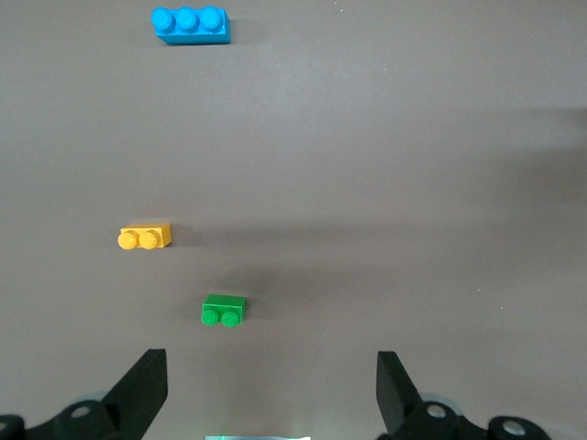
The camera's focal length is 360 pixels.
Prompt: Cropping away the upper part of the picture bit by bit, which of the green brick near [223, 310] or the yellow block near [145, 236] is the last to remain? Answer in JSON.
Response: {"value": "the green brick"}

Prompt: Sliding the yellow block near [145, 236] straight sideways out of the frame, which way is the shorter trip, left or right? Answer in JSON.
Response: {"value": "left"}

